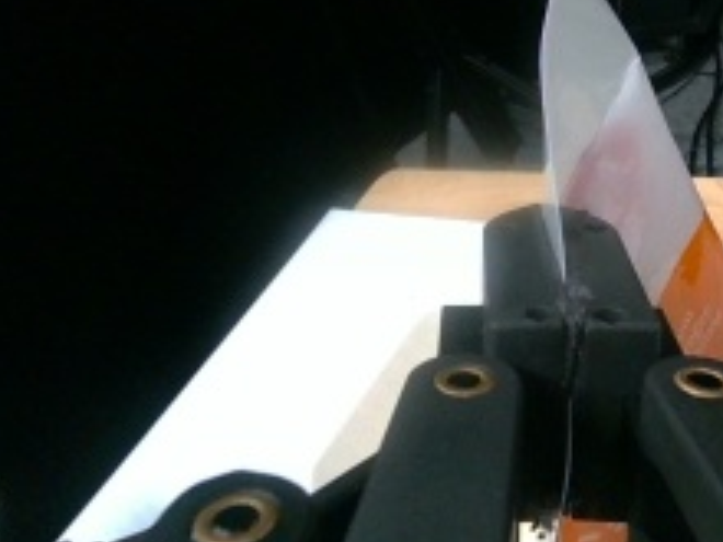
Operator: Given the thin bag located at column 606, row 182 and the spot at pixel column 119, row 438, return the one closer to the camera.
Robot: the thin bag located at column 606, row 182
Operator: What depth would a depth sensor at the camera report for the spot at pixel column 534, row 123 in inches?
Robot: 67.5 in
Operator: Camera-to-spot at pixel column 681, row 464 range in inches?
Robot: 2.4 in
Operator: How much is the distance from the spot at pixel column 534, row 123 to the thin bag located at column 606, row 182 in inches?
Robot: 66.1 in
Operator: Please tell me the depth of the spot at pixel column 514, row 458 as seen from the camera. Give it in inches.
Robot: 2.4 in
